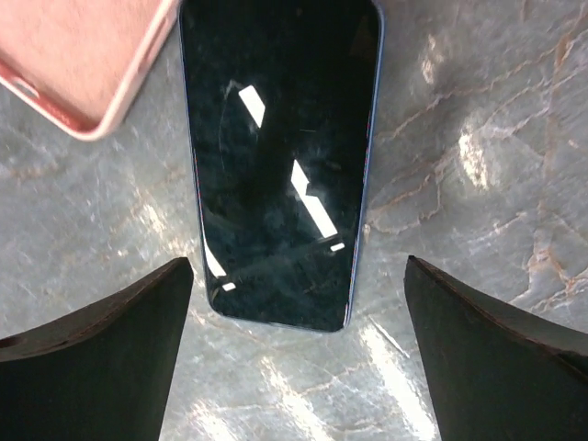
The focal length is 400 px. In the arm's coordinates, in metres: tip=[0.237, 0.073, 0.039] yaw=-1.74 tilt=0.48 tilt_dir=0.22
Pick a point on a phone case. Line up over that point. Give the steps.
Phone case: at (67, 50)
Where the gripper would land: (307, 239)
Error right in the picture ≈ -0.096 m
Error up in the picture ≈ 0.075 m
Picture right, in the arm's axes = (cos(yaw), sin(yaw)) = (cos(-1.74), sin(-1.74)) = (-0.168, -0.986)
Picture up, in the arm's axes = (-sin(yaw), cos(yaw)) = (0.986, -0.168)
Move = error right * picture right + error up * picture up = -0.096 * (-0.168, -0.986) + 0.075 * (0.986, -0.168) = (0.090, 0.082) m
Goal = tip + move = (0.237, 0.073) + (0.090, 0.082) = (0.327, 0.155) m
Length of the move = sqrt(0.090^2 + 0.082^2) = 0.122 m
Lined up before moving (within 0.02 m)? 0.122 >= 0.02, so no
